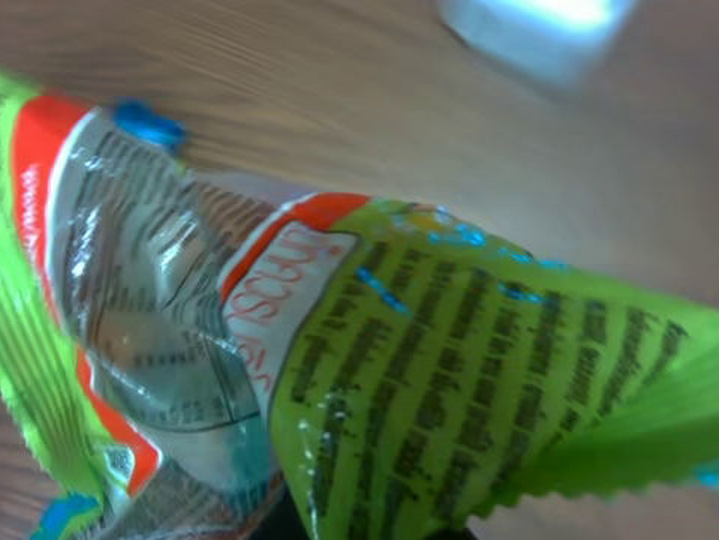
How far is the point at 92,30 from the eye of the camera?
37.8cm

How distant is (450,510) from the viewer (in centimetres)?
6.1

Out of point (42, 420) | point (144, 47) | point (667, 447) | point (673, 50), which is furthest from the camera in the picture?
point (144, 47)

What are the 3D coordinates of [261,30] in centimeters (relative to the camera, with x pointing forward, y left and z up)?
(36.5, 7.4, 18.1)

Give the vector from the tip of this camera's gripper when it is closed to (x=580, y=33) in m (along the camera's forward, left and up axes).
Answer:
(0.189, -0.131, 0.174)

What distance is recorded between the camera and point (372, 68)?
0.354 meters

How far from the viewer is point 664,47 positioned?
337mm

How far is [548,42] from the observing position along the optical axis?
0.299 m

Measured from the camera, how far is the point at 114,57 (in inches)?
14.70

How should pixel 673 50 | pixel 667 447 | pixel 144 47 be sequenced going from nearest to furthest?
pixel 667 447 < pixel 673 50 < pixel 144 47

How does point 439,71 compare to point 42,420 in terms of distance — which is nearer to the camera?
point 42,420

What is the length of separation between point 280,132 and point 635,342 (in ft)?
1.057

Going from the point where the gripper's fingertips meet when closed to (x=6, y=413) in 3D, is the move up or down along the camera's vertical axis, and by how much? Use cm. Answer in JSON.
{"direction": "down", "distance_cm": 6.9}

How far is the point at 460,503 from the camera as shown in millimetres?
61

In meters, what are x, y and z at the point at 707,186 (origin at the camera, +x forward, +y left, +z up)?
(0.324, -0.235, 0.056)

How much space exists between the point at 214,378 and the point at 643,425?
0.065 metres

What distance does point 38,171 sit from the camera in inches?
3.17

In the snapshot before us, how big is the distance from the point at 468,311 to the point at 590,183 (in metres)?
0.302

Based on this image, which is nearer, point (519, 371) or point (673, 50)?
point (519, 371)

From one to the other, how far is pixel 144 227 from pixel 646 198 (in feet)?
1.110

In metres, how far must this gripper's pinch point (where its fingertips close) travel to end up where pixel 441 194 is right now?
0.266

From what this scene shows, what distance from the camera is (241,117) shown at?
14.12 inches

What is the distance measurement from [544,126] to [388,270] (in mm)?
307

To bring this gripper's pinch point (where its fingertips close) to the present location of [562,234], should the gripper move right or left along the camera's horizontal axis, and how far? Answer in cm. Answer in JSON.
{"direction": "right", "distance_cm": 13.8}

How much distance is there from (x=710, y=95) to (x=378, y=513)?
1.284 feet

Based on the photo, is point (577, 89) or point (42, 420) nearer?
point (42, 420)

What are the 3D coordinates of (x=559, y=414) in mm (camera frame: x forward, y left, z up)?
(65, -27, -19)
